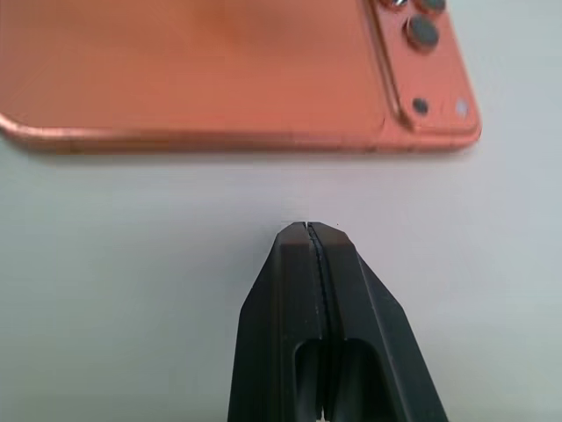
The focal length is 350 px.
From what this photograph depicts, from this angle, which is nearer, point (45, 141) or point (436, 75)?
point (45, 141)

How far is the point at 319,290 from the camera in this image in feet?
0.217

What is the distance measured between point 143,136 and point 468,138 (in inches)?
4.65

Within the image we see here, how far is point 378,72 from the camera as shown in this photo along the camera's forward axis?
0.420ft

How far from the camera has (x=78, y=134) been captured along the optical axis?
0.287 feet

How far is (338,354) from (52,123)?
86 millimetres

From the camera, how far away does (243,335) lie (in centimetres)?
6.3

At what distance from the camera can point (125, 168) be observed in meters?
0.095

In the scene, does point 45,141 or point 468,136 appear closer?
point 45,141

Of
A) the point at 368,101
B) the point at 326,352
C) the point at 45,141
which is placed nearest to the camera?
the point at 326,352

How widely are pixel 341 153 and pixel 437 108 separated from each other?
0.143ft

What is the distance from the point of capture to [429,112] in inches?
5.02

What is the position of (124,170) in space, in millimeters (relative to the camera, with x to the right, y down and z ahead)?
(-42, -11, 95)

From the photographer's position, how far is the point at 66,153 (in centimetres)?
9.0

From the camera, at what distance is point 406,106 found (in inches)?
4.89

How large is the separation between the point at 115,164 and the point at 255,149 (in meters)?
0.040

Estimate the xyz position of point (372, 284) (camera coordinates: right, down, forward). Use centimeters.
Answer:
(1.9, 1.5, 6.9)

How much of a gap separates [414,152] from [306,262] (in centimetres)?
8.5

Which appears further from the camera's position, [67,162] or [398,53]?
[398,53]

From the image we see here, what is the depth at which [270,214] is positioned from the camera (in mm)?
104

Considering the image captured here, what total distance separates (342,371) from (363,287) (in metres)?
0.016

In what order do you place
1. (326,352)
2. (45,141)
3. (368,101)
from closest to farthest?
(326,352) < (45,141) < (368,101)

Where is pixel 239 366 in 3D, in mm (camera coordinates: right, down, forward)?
(-6, 26, 58)
